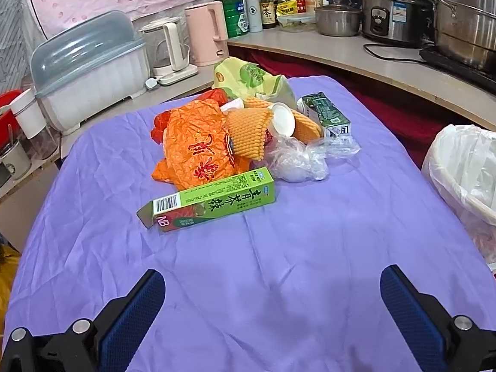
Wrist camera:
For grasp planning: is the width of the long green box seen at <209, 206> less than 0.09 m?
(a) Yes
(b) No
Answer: (a) Yes
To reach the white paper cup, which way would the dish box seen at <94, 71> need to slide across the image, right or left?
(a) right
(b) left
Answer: (a) right
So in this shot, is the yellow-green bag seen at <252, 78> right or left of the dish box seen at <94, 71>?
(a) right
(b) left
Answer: (a) right
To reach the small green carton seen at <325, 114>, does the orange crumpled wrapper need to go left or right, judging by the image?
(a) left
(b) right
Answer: (b) right
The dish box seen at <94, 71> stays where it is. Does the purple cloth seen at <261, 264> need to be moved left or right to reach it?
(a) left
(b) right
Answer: (a) left
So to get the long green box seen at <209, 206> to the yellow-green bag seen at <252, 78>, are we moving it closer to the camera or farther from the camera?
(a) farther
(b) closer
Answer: (a) farther
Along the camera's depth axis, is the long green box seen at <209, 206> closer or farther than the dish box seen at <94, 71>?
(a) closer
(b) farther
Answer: (a) closer
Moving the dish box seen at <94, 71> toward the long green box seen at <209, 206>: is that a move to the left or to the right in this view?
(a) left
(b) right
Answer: (b) right
